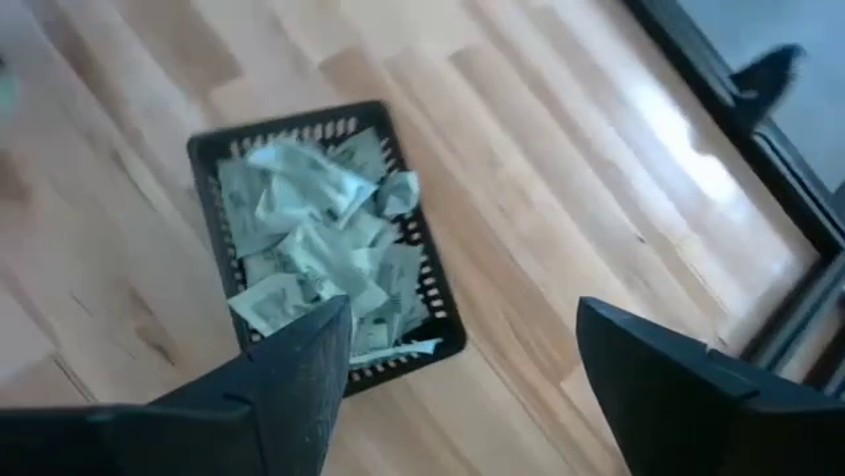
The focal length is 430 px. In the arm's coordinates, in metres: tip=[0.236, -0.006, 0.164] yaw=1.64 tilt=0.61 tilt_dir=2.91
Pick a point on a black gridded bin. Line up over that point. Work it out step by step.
Black gridded bin: at (326, 126)
Going straight down, the gripper lands at: (397, 325)
Error right in the image ≈ -0.045 m
Error up in the image ≈ 0.113 m
Image right, in the arm's axes = (cos(yaw), sin(yaw)) = (cos(1.64), sin(1.64)) = (-0.069, 0.998)
Image up, in the arm's axes = (-sin(yaw), cos(yaw)) = (-0.998, -0.069)
Move = error right × image right + error up × image up = -0.045 × (-0.069, 0.998) + 0.113 × (-0.998, -0.069) = (-0.110, -0.053) m
Goal = tip + move = (0.236, -0.006) + (-0.110, -0.053) = (0.126, -0.059) m
Distance to move = √((-0.110)² + (-0.053)²) = 0.122 m
Already lined up (within 0.02 m)? 0.122 ≥ 0.02, so no
